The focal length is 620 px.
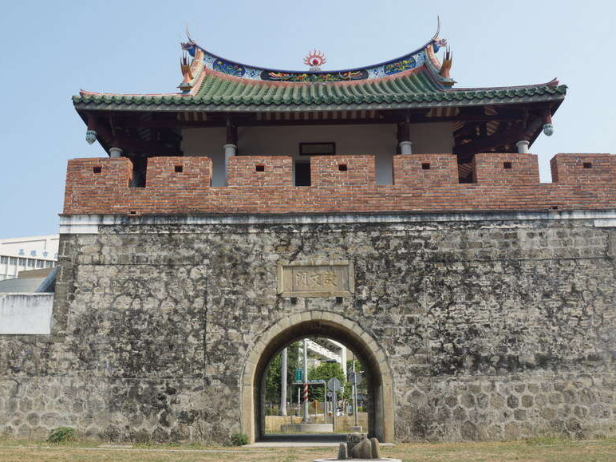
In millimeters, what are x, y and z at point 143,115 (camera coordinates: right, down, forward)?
(-2870, -2016, 10750)

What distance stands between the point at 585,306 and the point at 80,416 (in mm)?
7959

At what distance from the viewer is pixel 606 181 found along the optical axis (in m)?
10.3

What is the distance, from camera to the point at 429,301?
9790 mm

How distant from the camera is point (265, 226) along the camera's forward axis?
395 inches

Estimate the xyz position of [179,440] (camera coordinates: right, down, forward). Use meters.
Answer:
(-1.93, 3.14, 9.27)

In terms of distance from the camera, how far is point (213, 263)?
992 cm

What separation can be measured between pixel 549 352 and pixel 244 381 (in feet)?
15.4

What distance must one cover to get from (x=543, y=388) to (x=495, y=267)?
6.42ft

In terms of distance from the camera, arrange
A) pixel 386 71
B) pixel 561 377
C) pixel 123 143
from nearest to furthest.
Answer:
pixel 561 377
pixel 123 143
pixel 386 71

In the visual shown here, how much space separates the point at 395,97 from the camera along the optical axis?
10.5 m

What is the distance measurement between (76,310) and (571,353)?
305 inches

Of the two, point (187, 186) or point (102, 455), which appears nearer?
point (102, 455)

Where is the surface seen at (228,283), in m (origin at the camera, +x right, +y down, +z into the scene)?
(-1.26, 0.84, 9.84)

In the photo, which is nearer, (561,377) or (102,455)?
(102,455)

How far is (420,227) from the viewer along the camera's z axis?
33.0 ft

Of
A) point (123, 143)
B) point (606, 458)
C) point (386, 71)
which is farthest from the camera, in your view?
point (386, 71)

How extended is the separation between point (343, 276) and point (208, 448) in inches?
130

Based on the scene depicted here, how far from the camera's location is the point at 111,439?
928cm

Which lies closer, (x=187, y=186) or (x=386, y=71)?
(x=187, y=186)

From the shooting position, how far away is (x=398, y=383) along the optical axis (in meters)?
9.49

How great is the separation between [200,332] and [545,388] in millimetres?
5326

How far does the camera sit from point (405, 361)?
9586 mm
